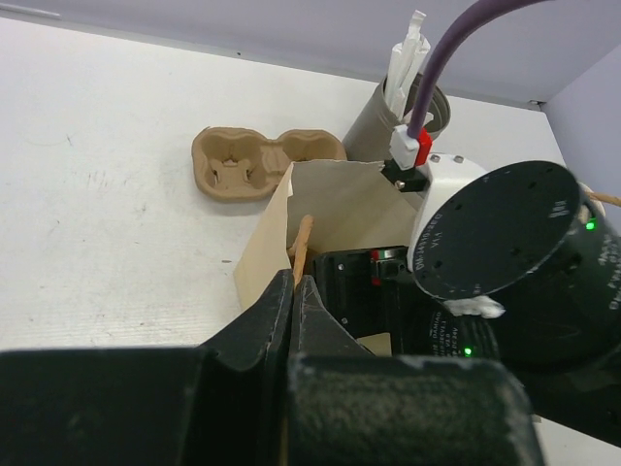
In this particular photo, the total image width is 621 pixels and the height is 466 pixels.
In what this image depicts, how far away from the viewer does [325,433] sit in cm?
2.9

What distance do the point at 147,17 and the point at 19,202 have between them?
0.344 m

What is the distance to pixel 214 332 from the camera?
0.456m

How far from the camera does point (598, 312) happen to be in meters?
0.108

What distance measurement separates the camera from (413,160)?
20.2cm

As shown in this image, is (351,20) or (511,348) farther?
(351,20)

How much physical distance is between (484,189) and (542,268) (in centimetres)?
4.0

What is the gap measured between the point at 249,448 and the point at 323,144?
1.734ft

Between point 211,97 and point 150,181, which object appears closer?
point 150,181

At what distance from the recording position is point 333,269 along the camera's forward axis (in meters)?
0.214

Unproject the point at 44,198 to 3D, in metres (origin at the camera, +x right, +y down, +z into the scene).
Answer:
(-0.317, -0.046, 0.453)

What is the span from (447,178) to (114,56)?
1.822 feet

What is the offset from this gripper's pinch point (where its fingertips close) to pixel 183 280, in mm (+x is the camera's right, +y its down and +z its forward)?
(-148, 35, 319)

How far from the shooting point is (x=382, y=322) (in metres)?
0.223

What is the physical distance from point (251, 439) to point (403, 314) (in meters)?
0.156

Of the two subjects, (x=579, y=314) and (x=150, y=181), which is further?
(x=150, y=181)

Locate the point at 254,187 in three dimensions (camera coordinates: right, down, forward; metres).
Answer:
(-0.073, -0.067, 0.522)

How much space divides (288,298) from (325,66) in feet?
2.201

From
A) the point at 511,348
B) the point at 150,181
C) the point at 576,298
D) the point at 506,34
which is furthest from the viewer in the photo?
the point at 506,34

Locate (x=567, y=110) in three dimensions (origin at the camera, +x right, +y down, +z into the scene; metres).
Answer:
(0.570, -0.280, 0.831)

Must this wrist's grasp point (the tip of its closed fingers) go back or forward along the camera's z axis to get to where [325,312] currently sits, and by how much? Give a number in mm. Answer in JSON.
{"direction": "back", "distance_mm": 48}

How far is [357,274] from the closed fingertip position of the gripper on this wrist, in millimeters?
78

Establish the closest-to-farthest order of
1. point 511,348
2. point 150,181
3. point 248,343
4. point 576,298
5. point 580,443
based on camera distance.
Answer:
1. point 248,343
2. point 576,298
3. point 511,348
4. point 150,181
5. point 580,443

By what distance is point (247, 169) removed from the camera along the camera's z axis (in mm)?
537

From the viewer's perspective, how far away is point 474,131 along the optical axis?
74.6cm

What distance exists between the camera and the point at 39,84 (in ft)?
1.655

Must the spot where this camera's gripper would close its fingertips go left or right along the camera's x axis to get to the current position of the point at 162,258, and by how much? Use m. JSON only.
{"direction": "left", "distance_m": 0.175}
